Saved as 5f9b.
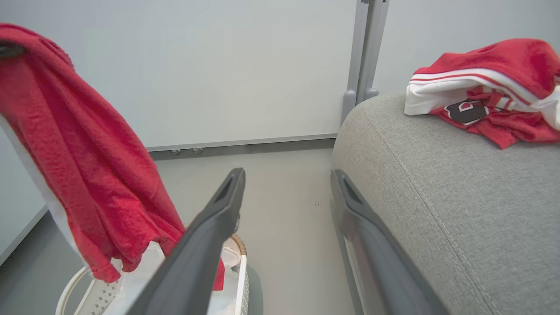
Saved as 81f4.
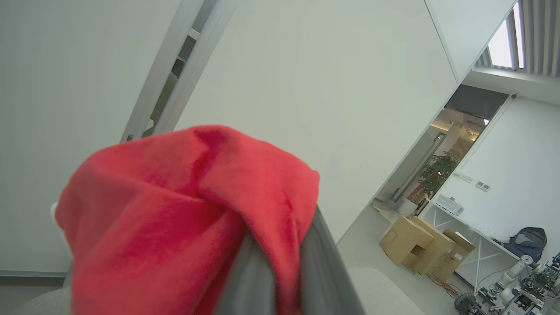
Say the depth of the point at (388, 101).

The depth is 739 mm.

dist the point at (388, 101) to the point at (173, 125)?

I'd say 687 mm.

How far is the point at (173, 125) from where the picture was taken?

499 mm.

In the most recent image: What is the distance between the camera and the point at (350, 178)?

About 863 mm.

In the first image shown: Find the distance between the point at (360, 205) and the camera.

About 81 mm.

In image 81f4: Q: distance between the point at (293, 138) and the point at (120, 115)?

Around 436 mm.

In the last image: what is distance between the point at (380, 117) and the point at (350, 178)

Around 253 mm, point to point.

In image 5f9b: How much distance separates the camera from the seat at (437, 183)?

That's 236 mm.

